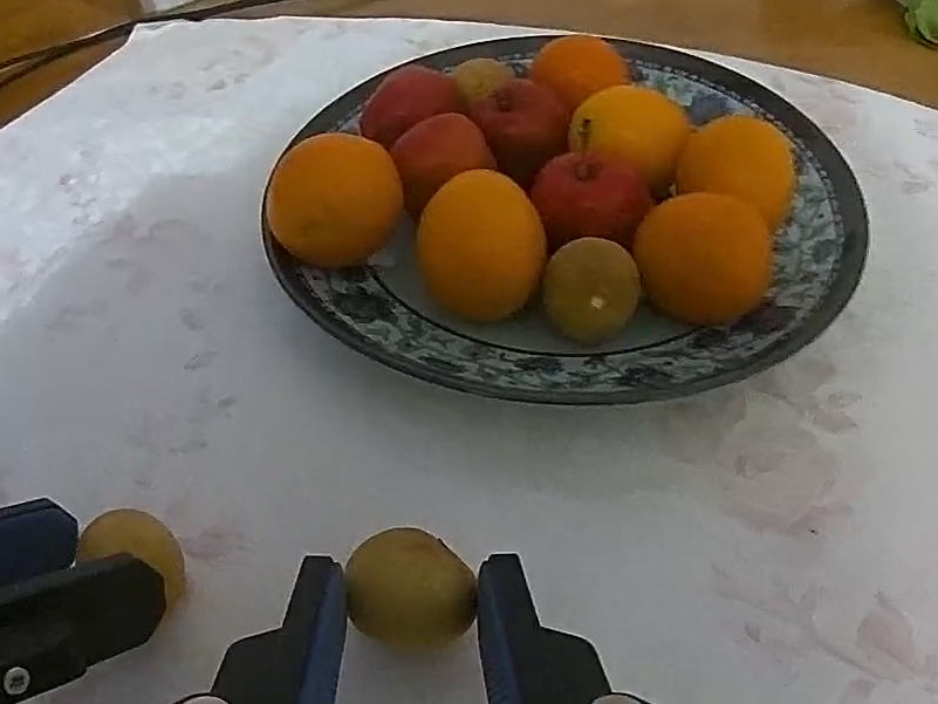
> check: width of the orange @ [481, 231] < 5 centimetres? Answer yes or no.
yes
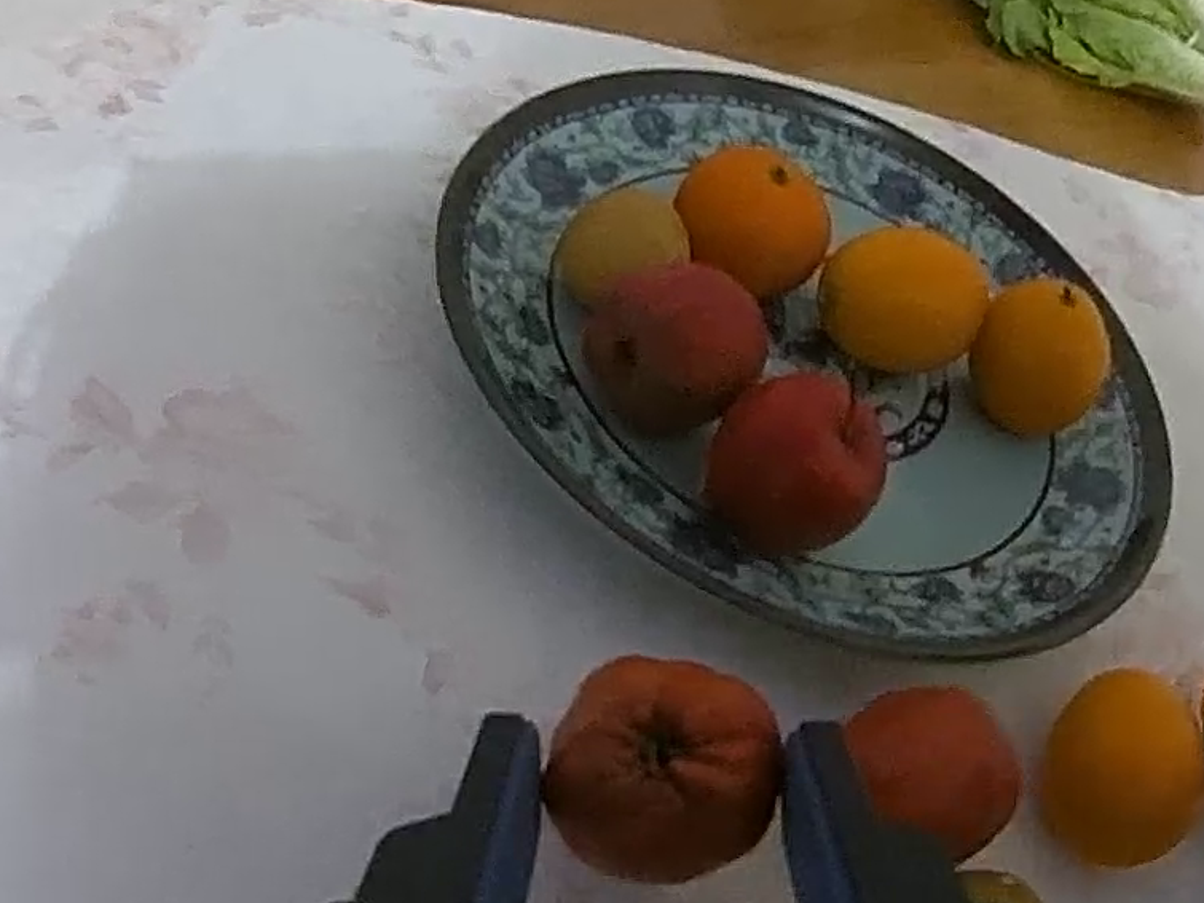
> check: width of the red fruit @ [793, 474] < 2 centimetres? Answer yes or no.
no
